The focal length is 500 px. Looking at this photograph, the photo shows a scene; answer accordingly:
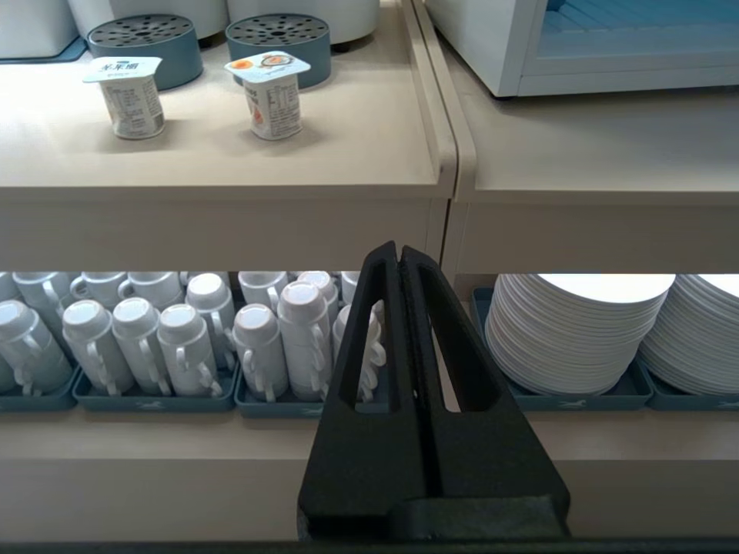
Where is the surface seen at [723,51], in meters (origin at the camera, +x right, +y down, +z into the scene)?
(0.369, -0.236, 0.536)

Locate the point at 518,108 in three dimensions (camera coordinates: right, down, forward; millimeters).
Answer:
(159, -180, 545)

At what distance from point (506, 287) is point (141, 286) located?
57.8 centimetres

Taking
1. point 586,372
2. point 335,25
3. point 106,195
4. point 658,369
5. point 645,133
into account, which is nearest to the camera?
point 106,195

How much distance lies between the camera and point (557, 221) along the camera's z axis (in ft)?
1.492

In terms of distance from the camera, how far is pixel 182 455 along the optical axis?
77.9 centimetres

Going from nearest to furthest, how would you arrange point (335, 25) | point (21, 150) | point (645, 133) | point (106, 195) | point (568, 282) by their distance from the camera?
point (106, 195) < point (21, 150) < point (645, 133) < point (335, 25) < point (568, 282)

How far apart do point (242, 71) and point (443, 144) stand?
0.631 feet

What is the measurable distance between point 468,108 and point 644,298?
376 mm

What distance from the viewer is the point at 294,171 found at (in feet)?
1.437

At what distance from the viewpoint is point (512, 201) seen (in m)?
0.436

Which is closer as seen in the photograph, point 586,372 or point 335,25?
point 335,25

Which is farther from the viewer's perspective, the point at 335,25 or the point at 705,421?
the point at 705,421

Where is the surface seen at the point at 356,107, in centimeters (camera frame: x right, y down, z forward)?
(-1.5, -18.1, 53.9)

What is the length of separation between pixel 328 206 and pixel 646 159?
0.297m

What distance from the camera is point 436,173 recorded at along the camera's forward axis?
1.392ft

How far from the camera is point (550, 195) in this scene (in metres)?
0.433

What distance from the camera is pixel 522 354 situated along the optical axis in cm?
82.2

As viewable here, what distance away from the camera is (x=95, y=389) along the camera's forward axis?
0.836 meters

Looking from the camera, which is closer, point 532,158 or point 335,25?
point 532,158

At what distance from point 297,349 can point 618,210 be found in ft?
1.585

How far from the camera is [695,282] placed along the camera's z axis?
751 millimetres

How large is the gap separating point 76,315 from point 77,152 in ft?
1.242
